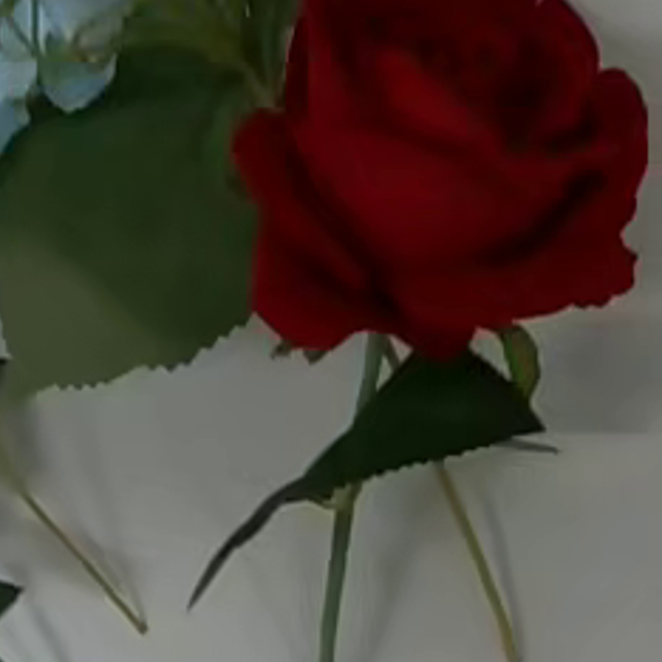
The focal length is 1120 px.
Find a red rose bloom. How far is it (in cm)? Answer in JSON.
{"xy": [442, 157], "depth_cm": 20.4}
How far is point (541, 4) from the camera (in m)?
0.24
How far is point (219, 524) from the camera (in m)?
0.38
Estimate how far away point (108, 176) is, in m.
0.29
